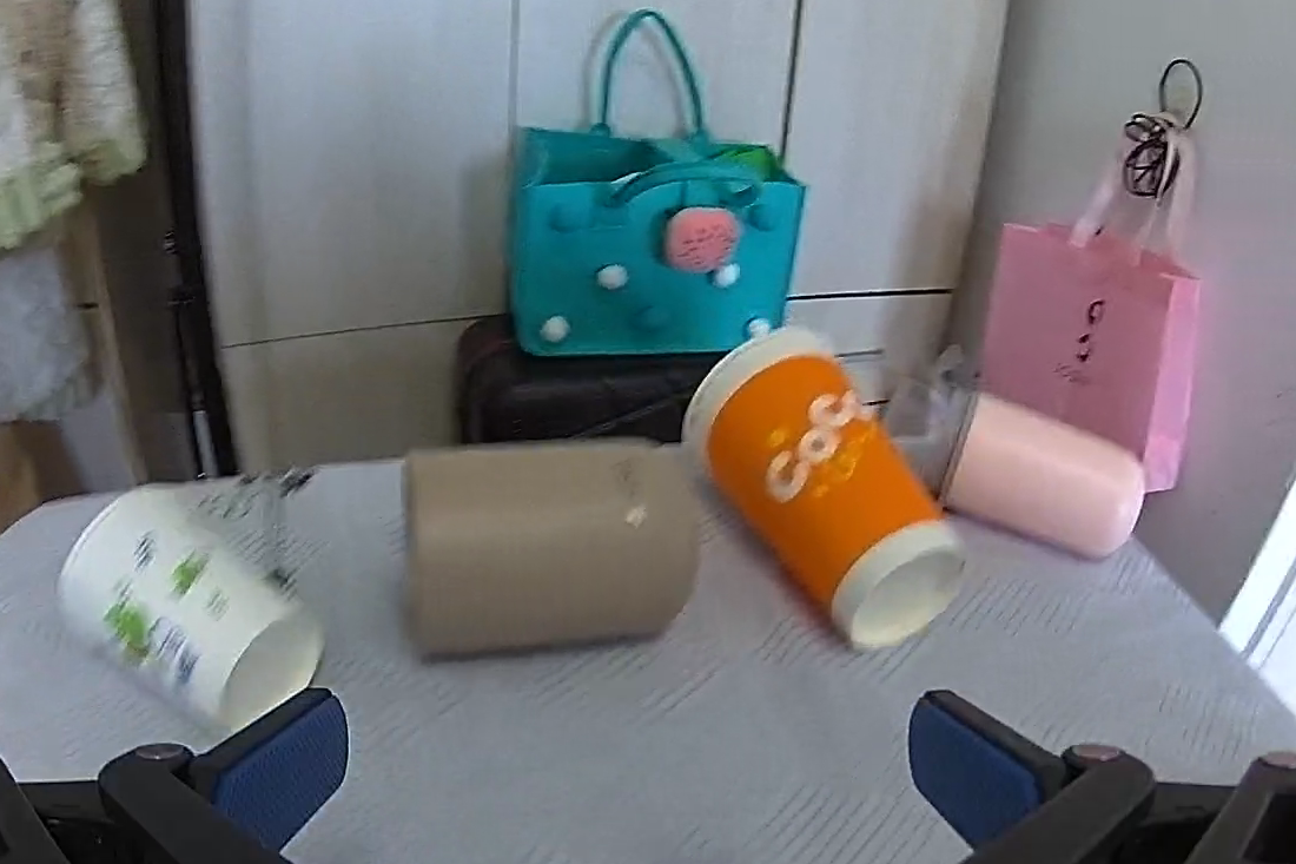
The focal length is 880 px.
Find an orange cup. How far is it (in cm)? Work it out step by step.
Pixel: (781, 432)
Endpoints: (727, 355), (922, 627)
Apparent size = √((922 - 727)² + (627 - 355)²) = 335 px
True size ≈ 15.2 cm
Distance = focal length × true size / apparent size = 880 × 15.2 / 335 = 39.9 cm
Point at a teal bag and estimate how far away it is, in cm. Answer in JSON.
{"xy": [643, 245], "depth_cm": 84.6}
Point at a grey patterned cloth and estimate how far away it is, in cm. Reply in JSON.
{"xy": [715, 777], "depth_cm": 29.7}
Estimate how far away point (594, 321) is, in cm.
89.3
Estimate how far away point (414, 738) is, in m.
0.30
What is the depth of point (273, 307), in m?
0.95
